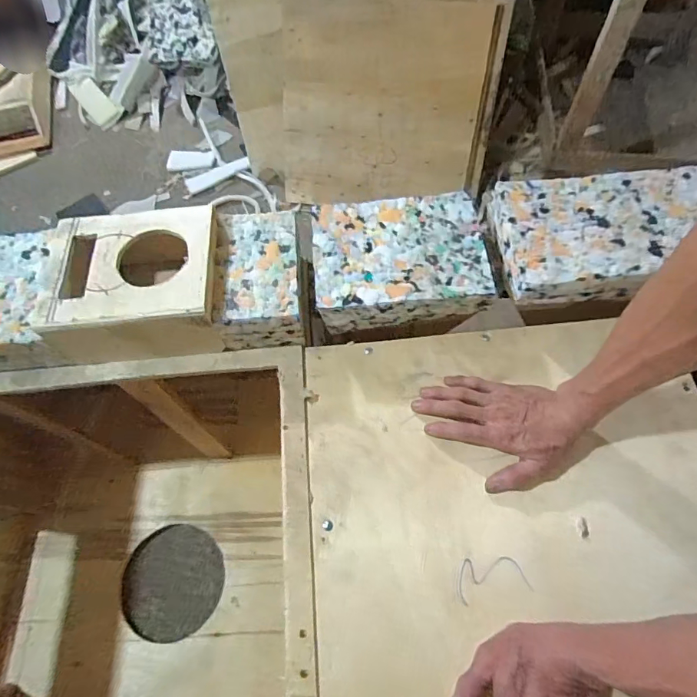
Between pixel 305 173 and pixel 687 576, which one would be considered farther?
pixel 305 173

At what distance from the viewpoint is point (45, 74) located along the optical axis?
1.709 m

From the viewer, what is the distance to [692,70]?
1335 millimetres

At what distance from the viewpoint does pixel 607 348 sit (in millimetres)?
416

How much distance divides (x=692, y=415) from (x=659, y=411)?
3.4 cm

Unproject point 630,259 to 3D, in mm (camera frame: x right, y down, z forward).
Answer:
(338, -106, 531)

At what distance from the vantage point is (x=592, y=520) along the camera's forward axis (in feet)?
1.572

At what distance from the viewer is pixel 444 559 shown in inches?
18.70

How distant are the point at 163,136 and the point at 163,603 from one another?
60.14 inches

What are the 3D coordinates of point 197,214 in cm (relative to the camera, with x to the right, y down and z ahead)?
(-19.6, -17.4, 57.6)

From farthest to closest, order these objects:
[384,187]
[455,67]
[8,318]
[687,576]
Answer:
[384,187]
[455,67]
[8,318]
[687,576]

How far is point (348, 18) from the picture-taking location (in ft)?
3.755

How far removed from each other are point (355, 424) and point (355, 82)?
1.024 meters

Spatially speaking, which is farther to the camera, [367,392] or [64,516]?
[64,516]

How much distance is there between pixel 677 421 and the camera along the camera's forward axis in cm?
52.4

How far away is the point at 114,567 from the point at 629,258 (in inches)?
41.46

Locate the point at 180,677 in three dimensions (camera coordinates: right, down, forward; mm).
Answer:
(-306, 601, 808)

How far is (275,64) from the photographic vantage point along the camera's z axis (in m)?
1.225

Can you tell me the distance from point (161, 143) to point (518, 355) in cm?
157.6

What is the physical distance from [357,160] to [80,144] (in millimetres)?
1042

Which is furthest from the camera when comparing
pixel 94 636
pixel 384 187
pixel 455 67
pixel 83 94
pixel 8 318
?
pixel 83 94

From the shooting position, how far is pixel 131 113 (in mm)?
1665

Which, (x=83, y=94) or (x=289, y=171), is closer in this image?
(x=289, y=171)
